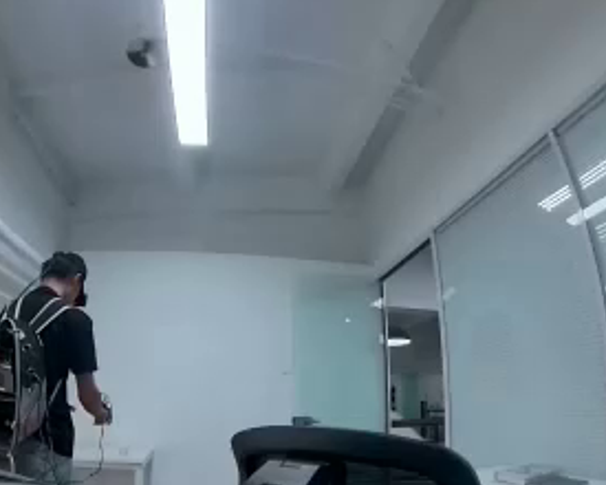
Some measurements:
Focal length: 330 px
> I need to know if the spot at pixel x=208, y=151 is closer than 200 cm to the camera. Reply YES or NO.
NO.
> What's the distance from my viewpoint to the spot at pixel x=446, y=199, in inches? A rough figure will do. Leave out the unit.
86
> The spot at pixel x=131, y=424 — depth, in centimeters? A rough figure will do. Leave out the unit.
206
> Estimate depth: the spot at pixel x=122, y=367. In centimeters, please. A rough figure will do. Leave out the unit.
225
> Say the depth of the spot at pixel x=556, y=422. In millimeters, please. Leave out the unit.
1121
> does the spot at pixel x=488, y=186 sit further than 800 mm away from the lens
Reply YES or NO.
YES.
